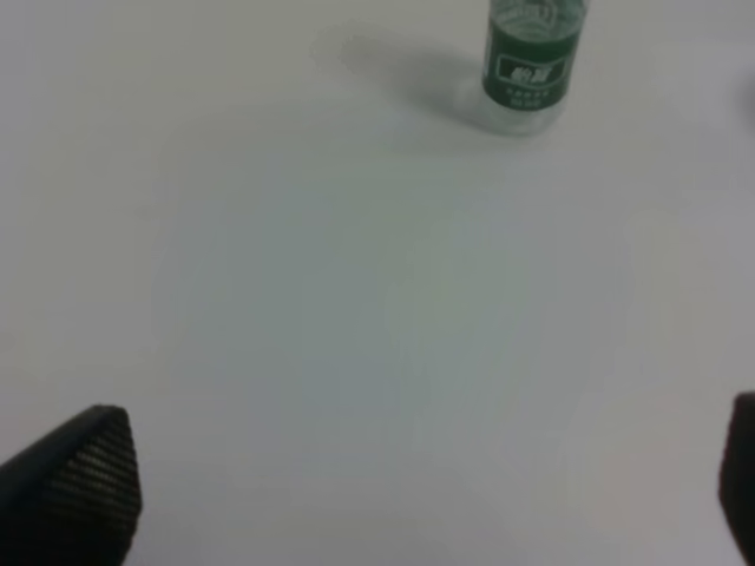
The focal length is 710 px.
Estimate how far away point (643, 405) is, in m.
0.352
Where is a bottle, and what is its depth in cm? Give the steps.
Position in the image: (533, 34)
Opposite edges: (485, 60), (570, 70)
Size in the image = sqrt((570 - 485)^2 + (70 - 60)^2) = 86 px
Real size ≈ 5.2 cm
Distance from the camera = focal length * real size / size in the image = 710 * 5.2 / 86 = 42.9 cm
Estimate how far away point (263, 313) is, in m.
0.385
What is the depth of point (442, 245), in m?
0.415
